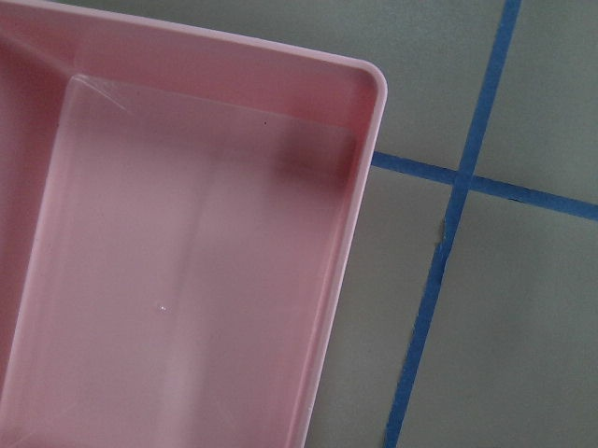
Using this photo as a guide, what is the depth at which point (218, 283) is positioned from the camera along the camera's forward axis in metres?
0.310

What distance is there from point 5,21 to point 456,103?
281mm

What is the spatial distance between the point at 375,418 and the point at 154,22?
278mm

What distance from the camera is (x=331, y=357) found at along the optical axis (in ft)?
0.993

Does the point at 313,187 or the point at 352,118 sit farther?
the point at 313,187

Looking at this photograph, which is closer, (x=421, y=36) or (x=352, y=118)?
(x=352, y=118)

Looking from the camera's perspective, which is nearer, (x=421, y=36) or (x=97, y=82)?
(x=421, y=36)

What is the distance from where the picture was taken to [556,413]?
0.935ft

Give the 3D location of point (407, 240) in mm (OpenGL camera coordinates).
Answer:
(74, -12, -296)

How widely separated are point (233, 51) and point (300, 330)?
0.187m

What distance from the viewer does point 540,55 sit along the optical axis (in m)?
0.286

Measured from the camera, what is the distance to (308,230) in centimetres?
30.2

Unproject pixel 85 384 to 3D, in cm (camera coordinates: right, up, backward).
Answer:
(-16.0, -12.1, -32.2)

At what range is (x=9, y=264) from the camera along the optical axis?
31.3 centimetres

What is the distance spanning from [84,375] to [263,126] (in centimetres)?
22.8

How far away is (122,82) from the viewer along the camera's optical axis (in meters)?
0.317

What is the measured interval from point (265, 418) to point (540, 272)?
0.700 feet

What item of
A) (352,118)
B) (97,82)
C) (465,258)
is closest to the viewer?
(352,118)

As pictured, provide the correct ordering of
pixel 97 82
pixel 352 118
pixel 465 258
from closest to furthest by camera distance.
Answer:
1. pixel 352 118
2. pixel 465 258
3. pixel 97 82

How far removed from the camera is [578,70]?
283mm

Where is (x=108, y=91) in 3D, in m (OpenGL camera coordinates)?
(-0.141, 0.097, -0.319)

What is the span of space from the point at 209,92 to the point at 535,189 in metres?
0.229

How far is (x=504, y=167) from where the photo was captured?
0.289 meters
